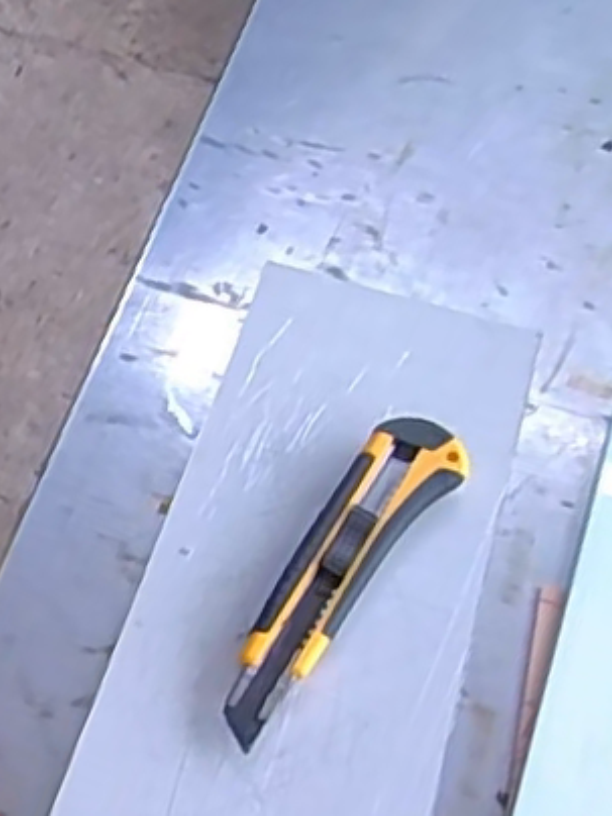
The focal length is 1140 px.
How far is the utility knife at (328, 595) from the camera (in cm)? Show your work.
Opposite edges: (449, 430), (224, 714)
Physical size across the line of sight ≈ 15.2 cm
Apparent size = √((449 - 224)² + (714 - 430)²) = 362 px
Distance from the camera = focal length · physical size / apparent size = 1140 · 15.2 / 362 = 47.9 cm
